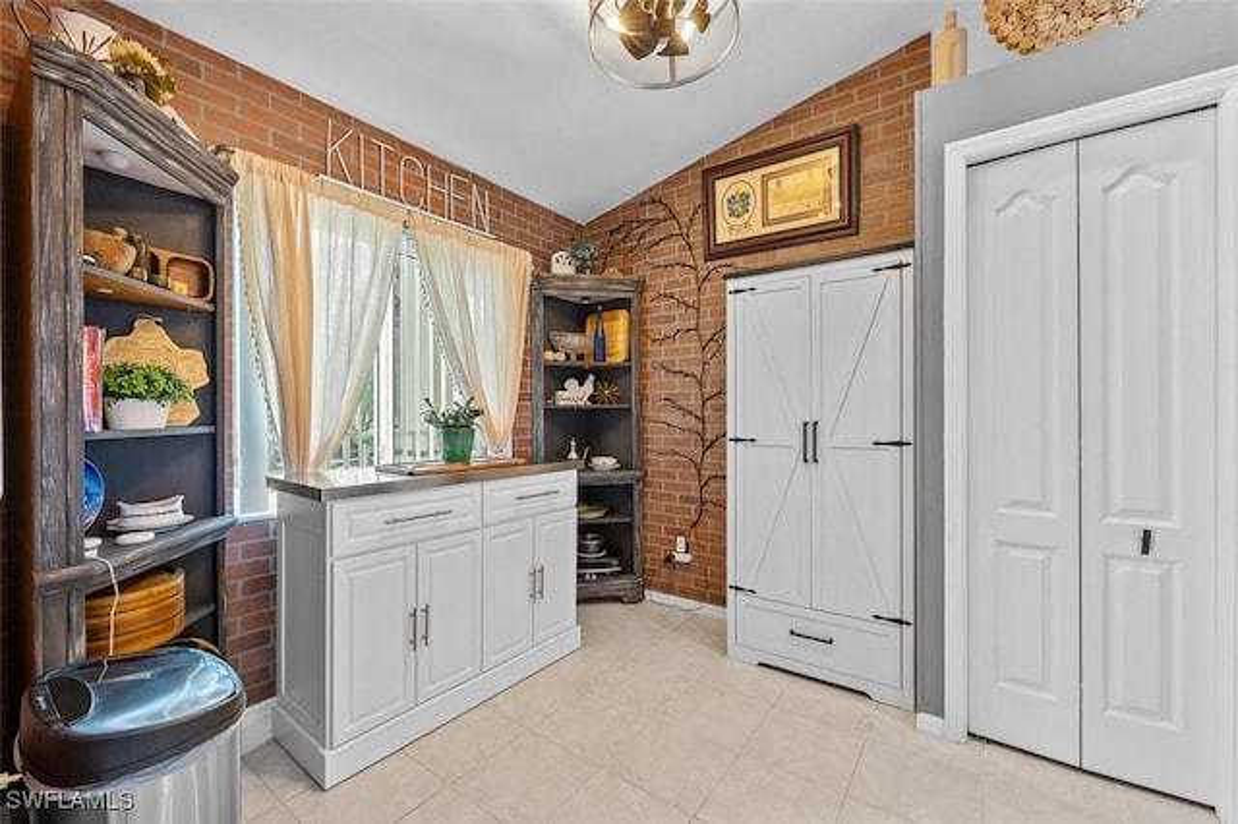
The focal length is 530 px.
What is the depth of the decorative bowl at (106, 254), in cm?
152.9
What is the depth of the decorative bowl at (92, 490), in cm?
151.0
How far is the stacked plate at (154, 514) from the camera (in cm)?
167.2
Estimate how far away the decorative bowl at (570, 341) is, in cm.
362.5
